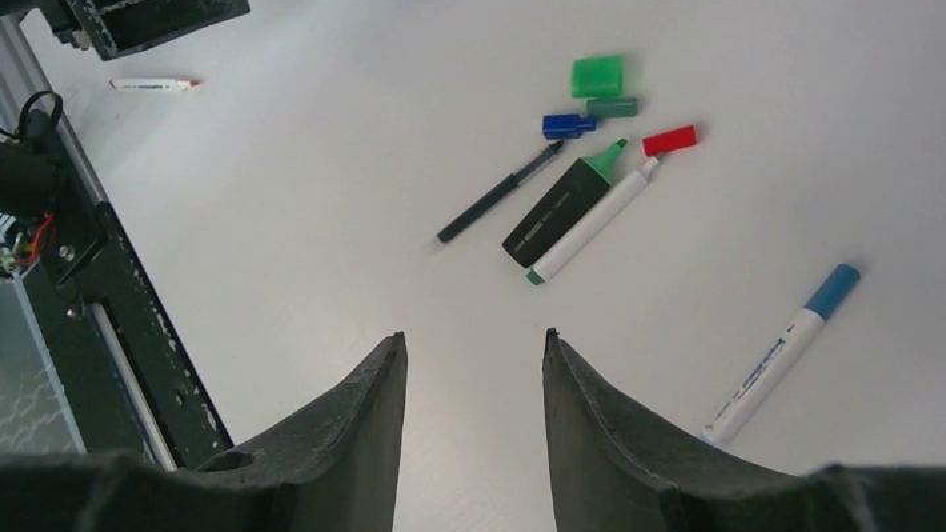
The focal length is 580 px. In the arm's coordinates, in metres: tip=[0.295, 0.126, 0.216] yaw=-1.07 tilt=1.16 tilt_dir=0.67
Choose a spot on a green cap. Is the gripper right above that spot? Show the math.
Green cap: pixel (600, 163)
Spot straight below the gripper: (603, 388)
Gap right in the picture ≈ 0.008 m
Gap up in the picture ≈ 0.135 m
Picture right, in the arm's axes = (cos(yaw), sin(yaw)) = (cos(-1.07), sin(-1.07)) = (0.480, -0.877)
Picture up, in the arm's axes = (-sin(yaw), cos(yaw)) = (0.877, 0.480)
Move = gap right × picture right + gap up × picture up = 0.008 × (0.480, -0.877) + 0.135 × (0.877, 0.480) = (0.122, 0.058) m
Target = tip + move = (0.295, 0.126) + (0.122, 0.058) = (0.417, 0.184) m
Length of the move = √(0.122² + 0.058²) = 0.135 m
Lined up (within 0.02 m)? 0.135 ≥ 0.02, so no
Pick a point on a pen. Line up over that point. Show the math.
Pen: pixel (513, 180)
Spot straight below the gripper: (603, 388)
Gap right in the picture ≈ -0.050 m
Gap up in the picture ≈ 0.134 m
Picture right, in the arm's axes = (cos(yaw), sin(yaw)) = (cos(-1.07), sin(-1.07)) = (0.480, -0.877)
Picture up, in the arm's axes = (-sin(yaw), cos(yaw)) = (0.877, 0.480)
Move = gap right × picture right + gap up × picture up = -0.050 × (0.480, -0.877) + 0.134 × (0.877, 0.480) = (0.094, 0.108) m
Target = tip + move = (0.295, 0.126) + (0.094, 0.108) = (0.389, 0.234) m
Length of the move = √(0.094² + 0.108²) = 0.143 m
Already lined up (within 0.02 m)? 0.143 ≥ 0.02, so no
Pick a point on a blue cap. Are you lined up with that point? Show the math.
Blue cap: pixel (828, 298)
Spot straight below the gripper: (603, 388)
Gap right in the picture ≈ 0.120 m
Gap up in the picture ≈ 0.043 m
Picture right, in the arm's axes = (cos(yaw), sin(yaw)) = (cos(-1.07), sin(-1.07)) = (0.480, -0.877)
Picture up, in the arm's axes = (-sin(yaw), cos(yaw)) = (0.877, 0.480)
Move = gap right × picture right + gap up × picture up = 0.120 × (0.480, -0.877) + 0.043 × (0.877, 0.480) = (0.095, -0.085) m
Target = tip + move = (0.295, 0.126) + (0.095, -0.085) = (0.390, 0.041) m
Length of the move = √(0.095² + (-0.085)²) = 0.127 m
Lined up (within 0.02 m)? 0.127 ≥ 0.02, so no
